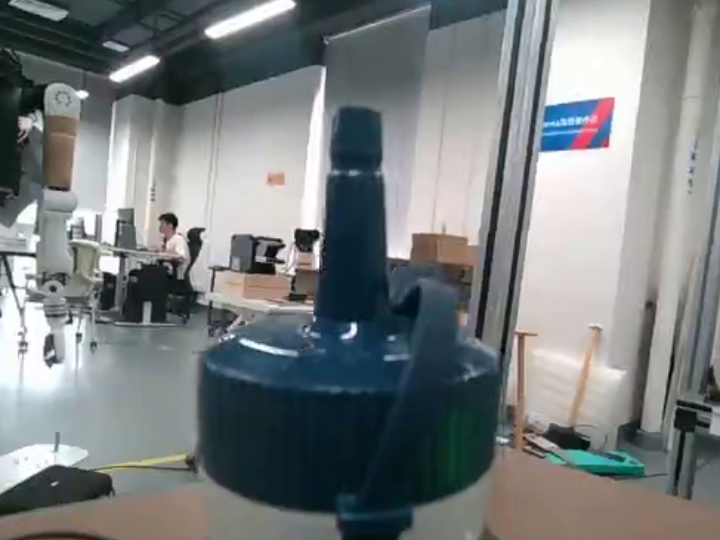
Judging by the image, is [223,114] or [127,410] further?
[223,114]

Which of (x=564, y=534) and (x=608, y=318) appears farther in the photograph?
(x=608, y=318)

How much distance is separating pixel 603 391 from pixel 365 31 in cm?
441.5

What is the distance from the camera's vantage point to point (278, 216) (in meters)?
6.479

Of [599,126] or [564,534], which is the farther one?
[599,126]

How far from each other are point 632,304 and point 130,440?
2.873m

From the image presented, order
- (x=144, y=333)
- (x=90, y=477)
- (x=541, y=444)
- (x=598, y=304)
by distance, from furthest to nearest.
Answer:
1. (x=144, y=333)
2. (x=598, y=304)
3. (x=541, y=444)
4. (x=90, y=477)

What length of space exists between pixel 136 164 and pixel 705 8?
5700mm

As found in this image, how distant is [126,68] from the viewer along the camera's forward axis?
668.2 cm

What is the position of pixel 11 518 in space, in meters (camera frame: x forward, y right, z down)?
(0.341, -0.206, 0.147)

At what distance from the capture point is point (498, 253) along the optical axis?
59.1 centimetres

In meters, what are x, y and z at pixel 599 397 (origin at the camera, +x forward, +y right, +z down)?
(3.129, 1.364, 0.724)

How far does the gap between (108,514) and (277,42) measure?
6.979 metres

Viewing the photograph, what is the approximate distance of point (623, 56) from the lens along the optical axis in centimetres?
333.8

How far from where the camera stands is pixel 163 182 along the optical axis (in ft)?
22.690

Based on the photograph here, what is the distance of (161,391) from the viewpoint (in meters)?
3.699

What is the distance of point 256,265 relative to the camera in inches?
92.95

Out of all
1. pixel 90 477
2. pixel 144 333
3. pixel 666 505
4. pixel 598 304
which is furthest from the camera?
pixel 144 333

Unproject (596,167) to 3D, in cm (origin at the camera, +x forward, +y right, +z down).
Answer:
(338.7, 142.3, -61.4)

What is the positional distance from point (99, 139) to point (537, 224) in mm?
5070

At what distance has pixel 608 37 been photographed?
11.231 ft

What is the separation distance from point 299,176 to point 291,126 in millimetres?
592

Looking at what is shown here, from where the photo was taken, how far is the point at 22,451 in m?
2.462
